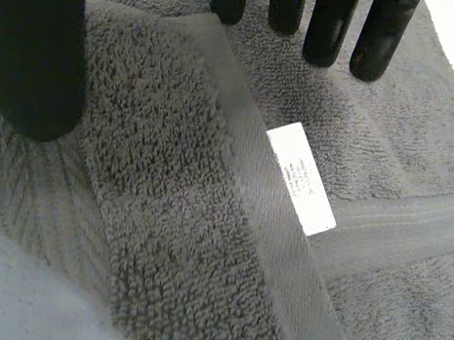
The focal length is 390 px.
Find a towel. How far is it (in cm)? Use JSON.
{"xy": [129, 192], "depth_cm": 12.6}
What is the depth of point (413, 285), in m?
0.198
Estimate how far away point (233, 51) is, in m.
0.175
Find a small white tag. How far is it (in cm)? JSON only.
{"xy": [289, 143], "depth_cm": 17.8}
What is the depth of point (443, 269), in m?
0.220
